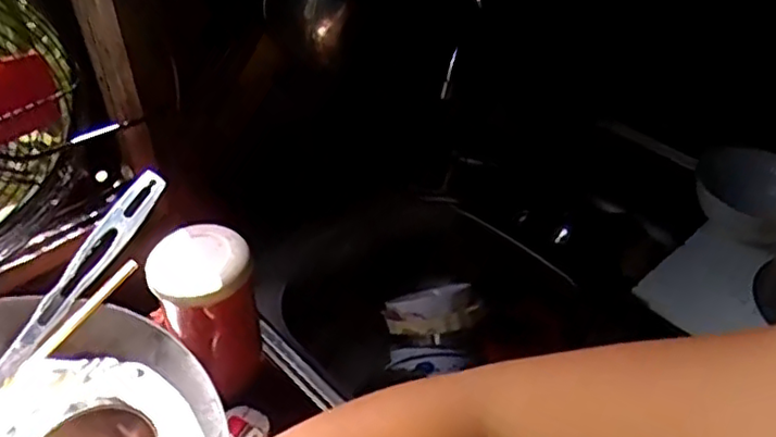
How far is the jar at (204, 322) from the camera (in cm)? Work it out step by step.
Edges: (171, 231), (247, 388)
True size ≈ 15.7 cm
Apparent size = √((247 − 171)² + (388 − 231)²) = 174 px
Focal length ≈ 670 px
Distance from the camera = focal length × true size / apparent size = 670 × 15.7 / 174 = 60.5 cm
